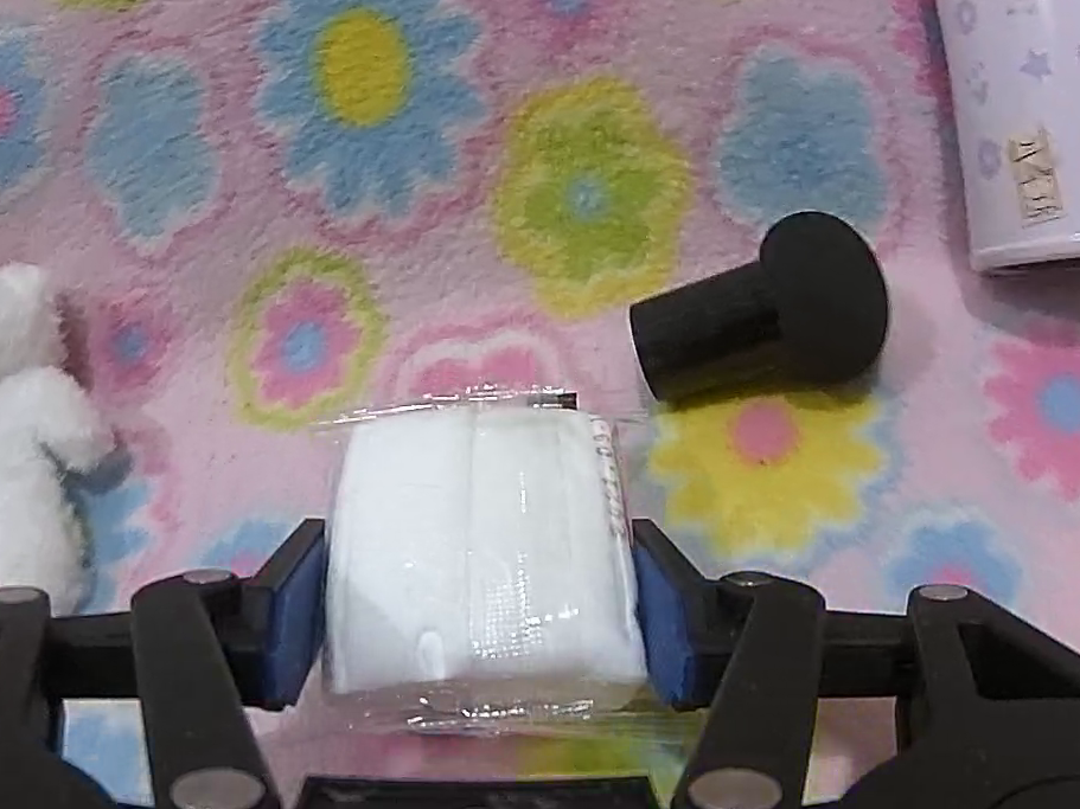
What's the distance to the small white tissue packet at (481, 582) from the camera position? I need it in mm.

122 mm

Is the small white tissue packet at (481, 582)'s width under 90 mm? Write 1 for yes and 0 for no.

1

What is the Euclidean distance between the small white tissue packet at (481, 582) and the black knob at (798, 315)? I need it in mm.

92 mm

